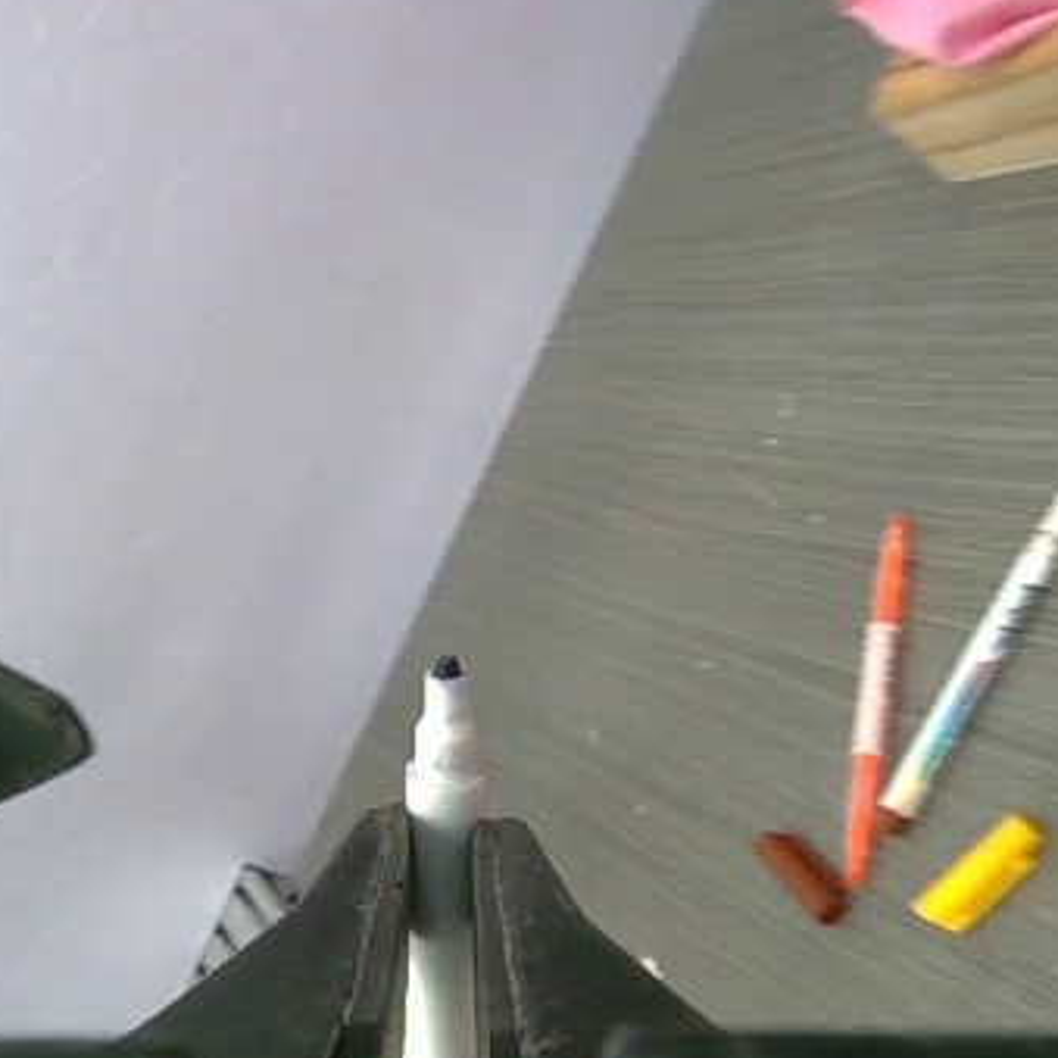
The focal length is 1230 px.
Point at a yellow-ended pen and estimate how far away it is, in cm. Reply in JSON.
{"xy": [1000, 859], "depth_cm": 35.5}
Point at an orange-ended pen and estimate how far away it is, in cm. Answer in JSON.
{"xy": [891, 588], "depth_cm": 43.1}
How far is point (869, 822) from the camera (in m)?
0.404
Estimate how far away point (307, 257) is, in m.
0.727
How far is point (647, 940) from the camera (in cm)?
47.6
